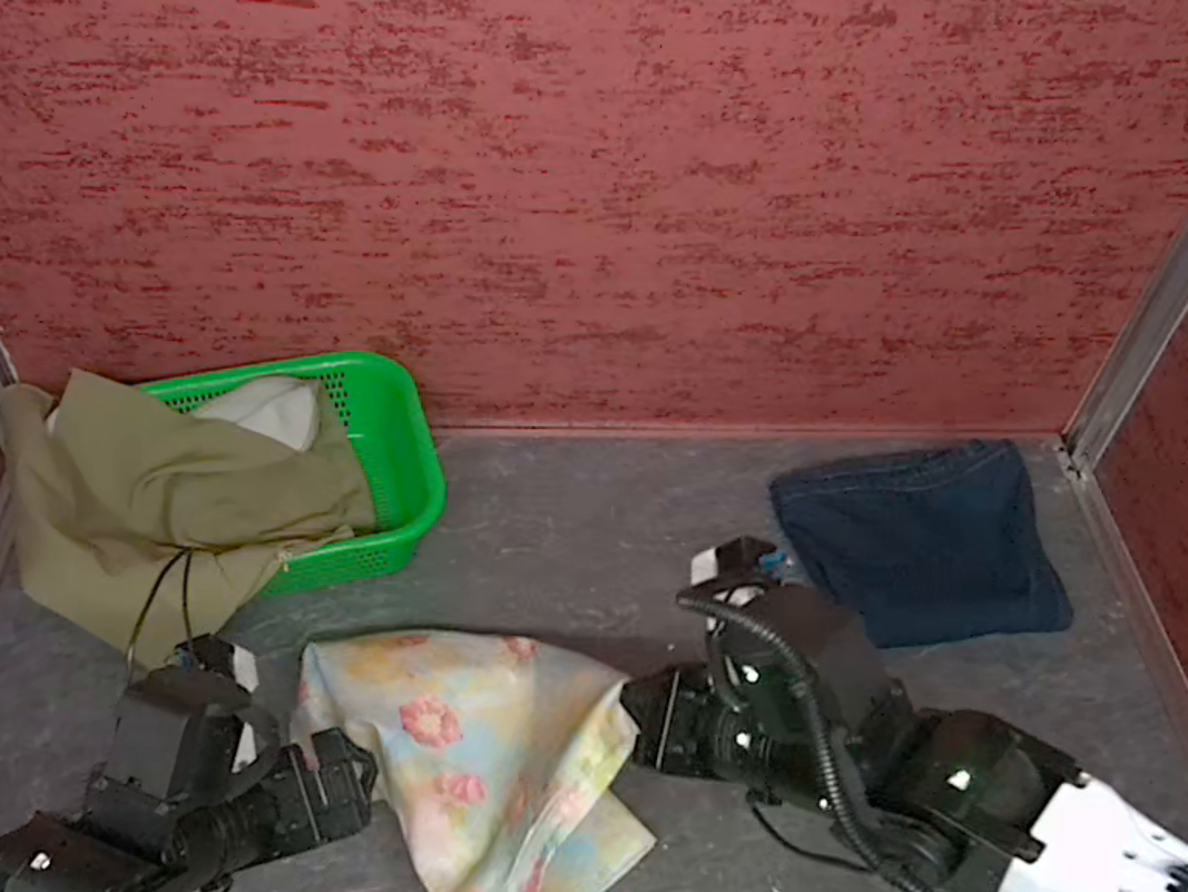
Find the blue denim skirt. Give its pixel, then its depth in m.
(903, 545), 1.125 m
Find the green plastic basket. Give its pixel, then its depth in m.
(389, 423), 1.186 m
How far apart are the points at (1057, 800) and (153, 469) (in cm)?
91.3
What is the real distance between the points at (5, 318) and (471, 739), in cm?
67.8
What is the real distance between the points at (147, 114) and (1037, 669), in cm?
96.1
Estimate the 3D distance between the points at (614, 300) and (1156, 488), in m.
0.598
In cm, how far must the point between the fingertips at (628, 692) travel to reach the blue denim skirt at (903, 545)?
49.8
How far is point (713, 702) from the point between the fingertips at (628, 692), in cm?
10.9
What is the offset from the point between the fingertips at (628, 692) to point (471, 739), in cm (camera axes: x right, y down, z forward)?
-11.1, 5.8, 14.2
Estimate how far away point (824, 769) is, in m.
0.538
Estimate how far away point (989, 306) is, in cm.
114.3
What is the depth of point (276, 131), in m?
0.986
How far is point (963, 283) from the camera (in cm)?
112.2
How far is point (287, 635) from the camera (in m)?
1.063
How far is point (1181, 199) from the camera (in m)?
1.054
